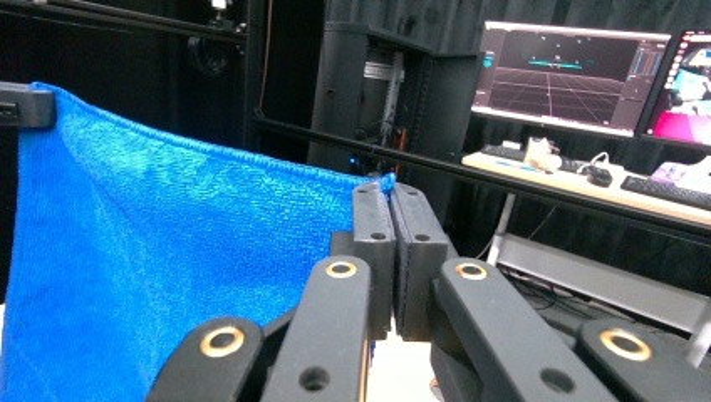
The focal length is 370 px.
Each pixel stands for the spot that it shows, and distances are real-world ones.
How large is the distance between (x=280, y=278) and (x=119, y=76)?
132.2 cm

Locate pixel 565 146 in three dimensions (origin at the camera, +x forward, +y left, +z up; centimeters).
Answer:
(163.7, -95.3, 24.4)

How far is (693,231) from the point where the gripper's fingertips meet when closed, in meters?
1.043

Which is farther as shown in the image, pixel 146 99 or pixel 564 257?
pixel 564 257

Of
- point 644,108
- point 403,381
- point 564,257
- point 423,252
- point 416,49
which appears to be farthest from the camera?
point 416,49

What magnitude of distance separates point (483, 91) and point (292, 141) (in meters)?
0.816

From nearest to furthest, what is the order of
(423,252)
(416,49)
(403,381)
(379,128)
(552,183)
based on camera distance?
(423,252)
(403,381)
(552,183)
(416,49)
(379,128)

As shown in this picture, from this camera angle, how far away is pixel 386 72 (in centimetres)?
199.5

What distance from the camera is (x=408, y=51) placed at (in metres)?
1.849

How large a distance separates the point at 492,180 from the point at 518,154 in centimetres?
38.8

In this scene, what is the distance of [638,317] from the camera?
165.9 centimetres

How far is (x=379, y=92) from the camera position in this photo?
79.92 inches

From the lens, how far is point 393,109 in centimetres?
205.1

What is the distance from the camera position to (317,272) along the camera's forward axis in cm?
7.1

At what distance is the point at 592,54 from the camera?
4.231ft

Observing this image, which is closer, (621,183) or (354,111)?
(621,183)

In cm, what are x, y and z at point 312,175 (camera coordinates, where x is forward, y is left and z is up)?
(15.2, 1.8, 1.1)

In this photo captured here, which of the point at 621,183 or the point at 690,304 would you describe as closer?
the point at 621,183

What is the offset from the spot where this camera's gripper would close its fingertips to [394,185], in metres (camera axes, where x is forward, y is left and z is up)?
(0.009, -0.004, 0.012)

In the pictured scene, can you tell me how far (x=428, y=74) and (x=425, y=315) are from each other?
1990 mm

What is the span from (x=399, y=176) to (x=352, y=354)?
6.824 ft

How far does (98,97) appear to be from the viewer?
115.6 centimetres

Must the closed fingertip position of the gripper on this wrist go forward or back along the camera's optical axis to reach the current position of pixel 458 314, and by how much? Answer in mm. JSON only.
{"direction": "back", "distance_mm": 49}

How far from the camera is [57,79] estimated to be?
41.78 inches

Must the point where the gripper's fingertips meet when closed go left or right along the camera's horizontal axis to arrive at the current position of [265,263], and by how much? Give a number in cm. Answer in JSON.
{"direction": "left", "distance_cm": 5.0}

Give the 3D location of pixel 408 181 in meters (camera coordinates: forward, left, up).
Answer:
(2.075, -0.303, 0.107)

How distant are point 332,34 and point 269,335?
1658mm
